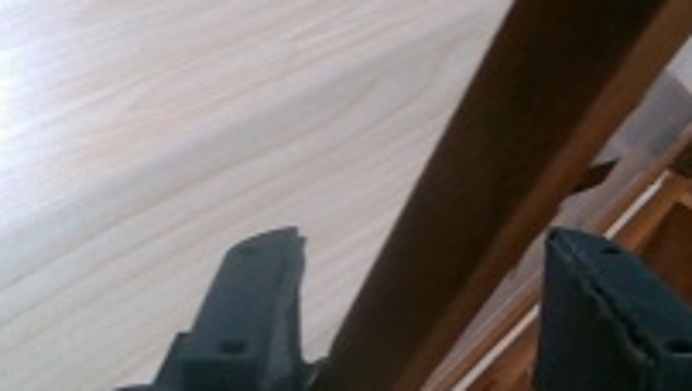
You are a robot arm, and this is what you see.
**Estimate the distance from the camera to the lid at pixel (584, 53). (Unit: metres) Leave out the unit.**
0.056

**0.44 m: is the spot at (121, 344) farther than that from the camera?**
No

**Compared to the spot at (539, 173), how much farther from the lens is the spot at (176, 90) (metres)? Leave out the unit.**
0.266

**Please tell me the depth of the spot at (15, 252) as seen from the camera. (Unit: metres) Leave out the unit.**
0.244

